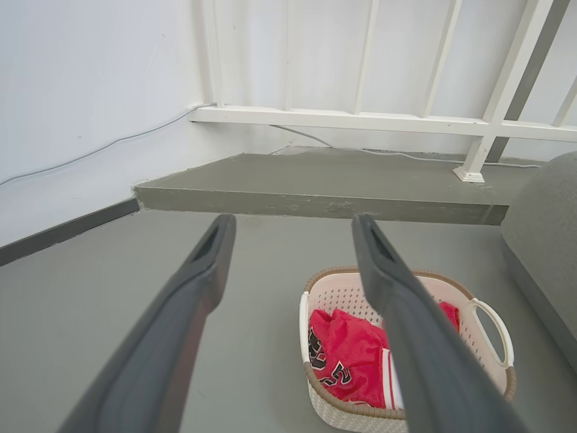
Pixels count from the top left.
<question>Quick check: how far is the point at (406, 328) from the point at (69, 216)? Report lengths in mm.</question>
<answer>approx 885 mm</answer>
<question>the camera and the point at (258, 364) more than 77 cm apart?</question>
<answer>nope</answer>
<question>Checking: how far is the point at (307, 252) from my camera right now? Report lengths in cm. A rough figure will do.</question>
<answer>Looks like 74 cm.</answer>
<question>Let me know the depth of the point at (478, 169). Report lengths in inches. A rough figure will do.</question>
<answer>Depth: 36 in.</answer>
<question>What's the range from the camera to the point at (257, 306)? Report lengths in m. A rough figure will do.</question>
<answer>I'd say 0.61 m.</answer>
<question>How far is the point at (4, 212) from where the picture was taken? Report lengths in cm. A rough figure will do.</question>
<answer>Estimated at 63 cm.</answer>
